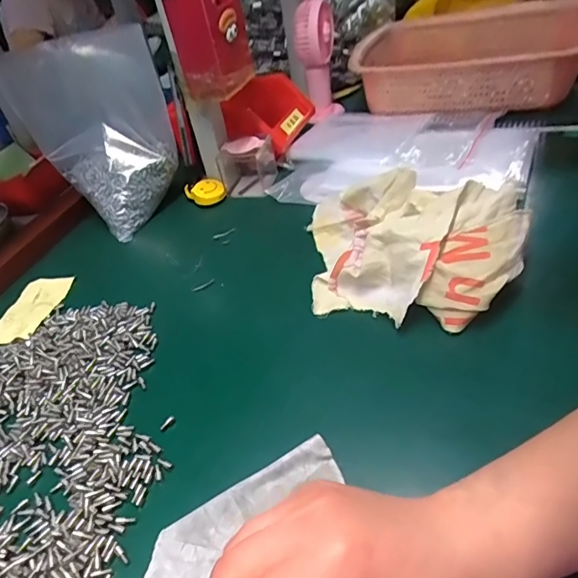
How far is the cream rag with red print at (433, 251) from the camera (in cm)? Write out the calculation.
Edge pixels: (309, 230), (529, 230)
Physical size ≈ 19.6 cm
Apparent size = 529 − 309 = 220 px
Focal length ≈ 480 px
Distance = focal length × physical size / apparent size = 480 × 19.6 / 220 = 42.8 cm
